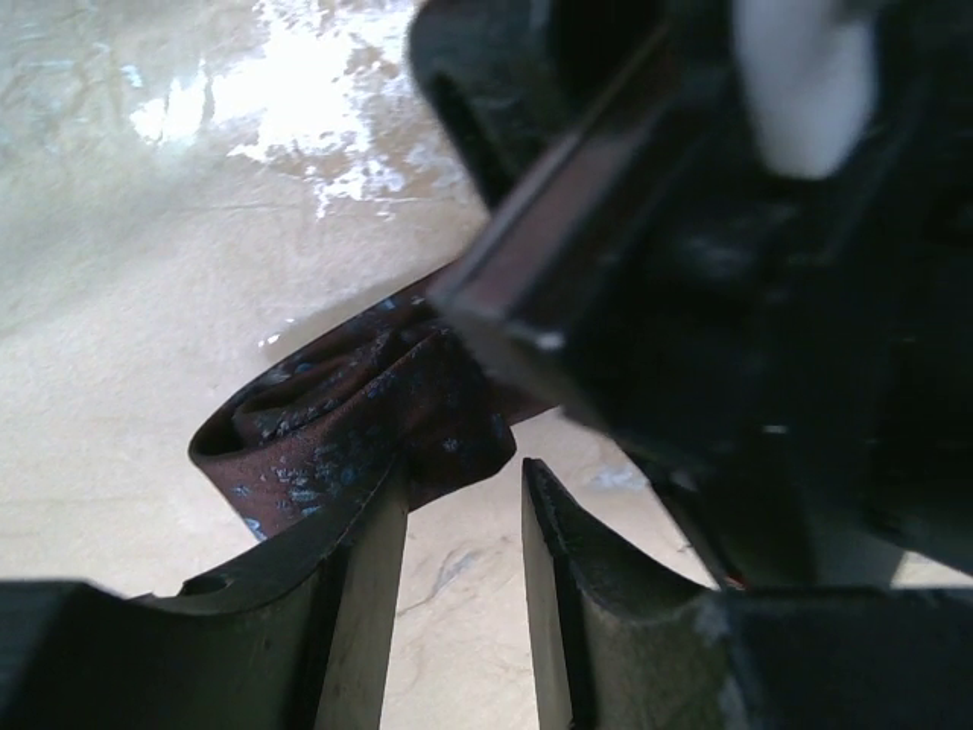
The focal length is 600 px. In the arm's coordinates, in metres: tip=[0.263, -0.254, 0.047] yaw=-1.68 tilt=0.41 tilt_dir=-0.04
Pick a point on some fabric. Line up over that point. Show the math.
Fabric: pixel (389, 384)
Going straight down, the gripper lands at: (464, 465)
Gap right in the picture ≈ -0.017 m
Gap up in the picture ≈ 0.023 m
Picture right, in the arm's axes = (cos(yaw), sin(yaw)) = (cos(-1.68), sin(-1.68)) = (-0.109, -0.994)
Picture up, in the arm's axes = (-sin(yaw), cos(yaw)) = (0.994, -0.109)
Move = gap right · picture right + gap up · picture up = -0.017 · (-0.109, -0.994) + 0.023 · (0.994, -0.109) = (0.025, 0.014) m
New position = tip + move = (0.263, -0.254) + (0.025, 0.014) = (0.288, -0.240) m
Length of the move = √(0.025² + 0.014²) = 0.029 m
Lined up before the move (within 0.02 m)? 0.029 ≥ 0.02, so no
